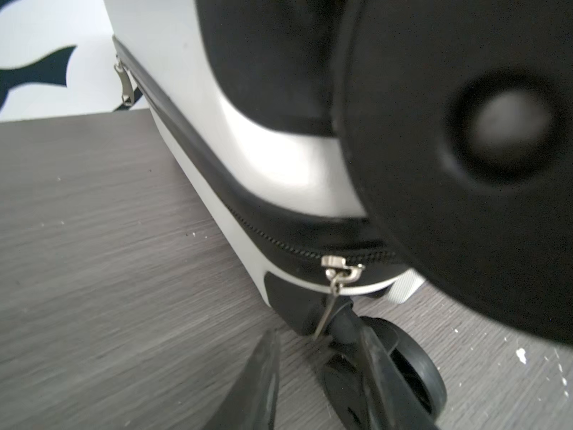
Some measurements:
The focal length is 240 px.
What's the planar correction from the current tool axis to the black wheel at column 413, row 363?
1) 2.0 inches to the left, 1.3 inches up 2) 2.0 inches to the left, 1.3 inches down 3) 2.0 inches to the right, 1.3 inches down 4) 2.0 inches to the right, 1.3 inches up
3
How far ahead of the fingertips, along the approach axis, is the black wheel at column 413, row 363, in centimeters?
1.3 centimeters
